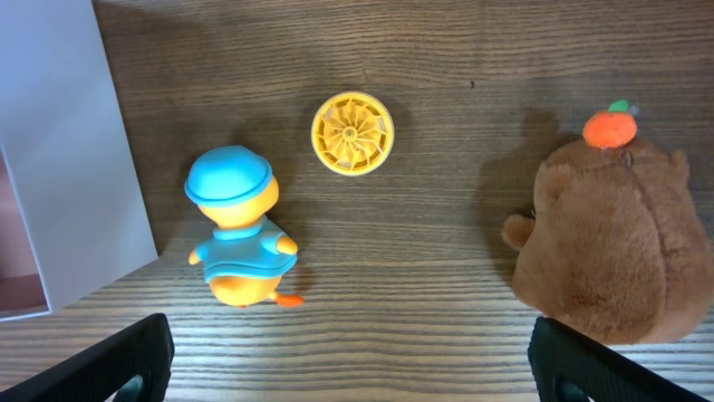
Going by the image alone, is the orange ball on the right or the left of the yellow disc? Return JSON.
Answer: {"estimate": "right"}
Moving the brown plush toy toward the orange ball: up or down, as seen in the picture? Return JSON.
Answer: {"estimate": "up"}
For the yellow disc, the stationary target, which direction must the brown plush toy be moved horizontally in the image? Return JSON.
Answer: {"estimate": "left"}
